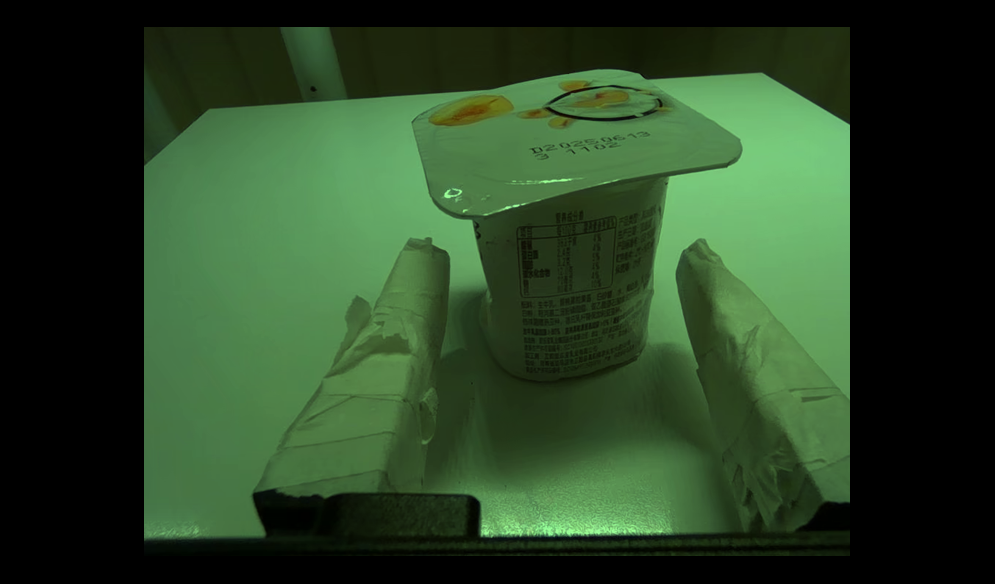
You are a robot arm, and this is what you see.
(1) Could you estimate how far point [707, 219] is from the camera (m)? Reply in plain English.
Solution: Its depth is about 0.271m.
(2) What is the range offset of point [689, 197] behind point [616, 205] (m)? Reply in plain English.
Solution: 0.146m more distance.
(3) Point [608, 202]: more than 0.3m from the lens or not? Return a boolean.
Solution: false
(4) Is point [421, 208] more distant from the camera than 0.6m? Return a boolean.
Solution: false
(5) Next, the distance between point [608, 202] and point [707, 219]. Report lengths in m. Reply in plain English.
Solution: About 0.163m, straight-line.
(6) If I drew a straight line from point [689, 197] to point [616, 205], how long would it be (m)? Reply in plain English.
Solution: It comes to 0.170m.
